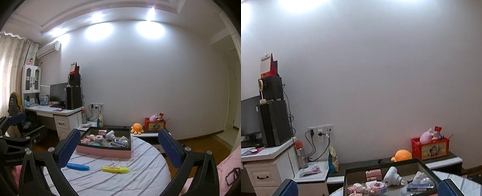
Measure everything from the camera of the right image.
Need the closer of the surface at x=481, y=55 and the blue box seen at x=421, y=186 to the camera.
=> blue box seen at x=421, y=186
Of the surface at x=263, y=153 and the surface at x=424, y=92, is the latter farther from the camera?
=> Yes
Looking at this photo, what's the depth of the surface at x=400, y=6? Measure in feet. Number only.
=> 5.2
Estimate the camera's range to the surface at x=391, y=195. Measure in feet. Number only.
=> 1.4
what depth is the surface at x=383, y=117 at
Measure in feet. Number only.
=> 5.1
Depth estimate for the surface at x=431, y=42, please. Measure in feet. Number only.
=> 5.2
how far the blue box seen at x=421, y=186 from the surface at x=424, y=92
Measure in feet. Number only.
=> 4.3
